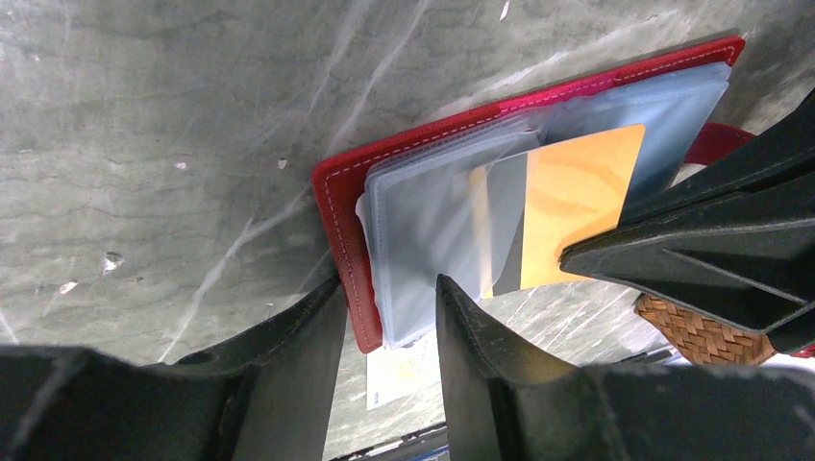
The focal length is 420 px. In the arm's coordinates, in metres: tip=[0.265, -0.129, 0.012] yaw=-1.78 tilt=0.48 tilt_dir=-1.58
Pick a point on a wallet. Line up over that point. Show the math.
Wallet: at (584, 106)
Going straight down, the gripper lands at: (389, 281)
Error right in the image ≈ 0.068 m
Error up in the image ≈ 0.054 m
Image right, in the arm's axes = (cos(yaw), sin(yaw)) = (cos(-1.78), sin(-1.78)) = (-0.208, -0.978)
Image up, in the arm's axes = (-sin(yaw), cos(yaw)) = (0.978, -0.208)
Move = error right × image right + error up × image up = 0.068 × (-0.208, -0.978) + 0.054 × (0.978, -0.208) = (0.039, -0.078) m
Target = tip + move = (0.265, -0.129) + (0.039, -0.078) = (0.304, -0.207) m
Distance to move = √(0.039² + (-0.078)²) = 0.087 m
Lined up to begin with (within 0.02 m)? 0.087 ≥ 0.02, so no
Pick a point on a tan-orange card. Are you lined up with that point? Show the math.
Tan-orange card: at (579, 168)
Going straight down, the gripper lands at: (389, 281)
Error right in the image ≈ 0.063 m
Error up in the image ≈ 0.038 m
Image right, in the arm's axes = (cos(yaw), sin(yaw)) = (cos(-1.78), sin(-1.78)) = (-0.208, -0.978)
Image up, in the arm's axes = (-sin(yaw), cos(yaw)) = (0.978, -0.208)
Move = error right × image right + error up × image up = 0.063 × (-0.208, -0.978) + 0.038 × (0.978, -0.208) = (0.024, -0.070) m
Target = tip + move = (0.265, -0.129) + (0.024, -0.070) = (0.289, -0.199) m
Distance to move = √(0.024² + (-0.070)²) = 0.074 m
Lined up (within 0.02 m)? 0.074 ≥ 0.02, so no
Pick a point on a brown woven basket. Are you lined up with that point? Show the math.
Brown woven basket: at (708, 341)
Going straight down, the gripper lands at: (389, 281)
Error right in the image ≈ 0.222 m
Error up in the image ≈ -0.139 m
Image right, in the arm's axes = (cos(yaw), sin(yaw)) = (cos(-1.78), sin(-1.78)) = (-0.208, -0.978)
Image up, in the arm's axes = (-sin(yaw), cos(yaw)) = (0.978, -0.208)
Move = error right × image right + error up × image up = 0.222 × (-0.208, -0.978) + (-0.139) × (0.978, -0.208) = (-0.182, -0.188) m
Target = tip + move = (0.265, -0.129) + (-0.182, -0.188) = (0.083, -0.317) m
Distance to move = √((-0.182)² + (-0.188)²) = 0.262 m
Lined up (within 0.02 m)? 0.262 ≥ 0.02, so no
